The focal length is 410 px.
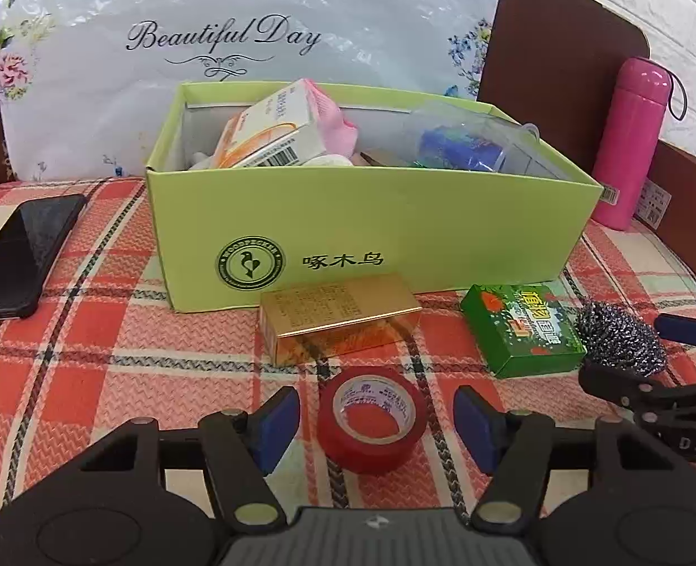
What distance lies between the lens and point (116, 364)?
185 millimetres

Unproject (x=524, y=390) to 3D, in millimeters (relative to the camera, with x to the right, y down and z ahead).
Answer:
(98, 60, 210)

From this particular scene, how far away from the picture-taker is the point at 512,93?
355 millimetres

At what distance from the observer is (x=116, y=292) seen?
22.2cm

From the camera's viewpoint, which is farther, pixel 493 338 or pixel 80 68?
pixel 80 68

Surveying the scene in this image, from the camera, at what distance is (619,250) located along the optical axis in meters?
0.35

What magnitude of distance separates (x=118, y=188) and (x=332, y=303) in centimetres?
24.6

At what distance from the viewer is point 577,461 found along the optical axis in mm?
82

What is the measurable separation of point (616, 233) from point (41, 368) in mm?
510

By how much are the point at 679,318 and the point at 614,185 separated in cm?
21.6

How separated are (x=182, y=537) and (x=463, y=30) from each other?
39.7 cm

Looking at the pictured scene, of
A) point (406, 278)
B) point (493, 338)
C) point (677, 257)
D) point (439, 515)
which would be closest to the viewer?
point (439, 515)

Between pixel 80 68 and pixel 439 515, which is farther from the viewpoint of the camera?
pixel 80 68

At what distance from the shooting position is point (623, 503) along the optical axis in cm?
5.1

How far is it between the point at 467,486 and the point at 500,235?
15.0cm

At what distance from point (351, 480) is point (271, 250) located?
0.383 ft

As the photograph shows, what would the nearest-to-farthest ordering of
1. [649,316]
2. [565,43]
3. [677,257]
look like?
[649,316] → [565,43] → [677,257]

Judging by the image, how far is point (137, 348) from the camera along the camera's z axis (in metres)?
0.20

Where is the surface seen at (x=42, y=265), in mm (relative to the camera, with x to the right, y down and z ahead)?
(-204, -13, 220)

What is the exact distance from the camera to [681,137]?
418 millimetres

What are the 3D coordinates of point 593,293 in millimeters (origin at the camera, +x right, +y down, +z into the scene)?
(198, 8, 291)

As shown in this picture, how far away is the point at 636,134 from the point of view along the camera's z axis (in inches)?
13.09

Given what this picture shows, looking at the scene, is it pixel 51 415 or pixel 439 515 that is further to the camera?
pixel 51 415
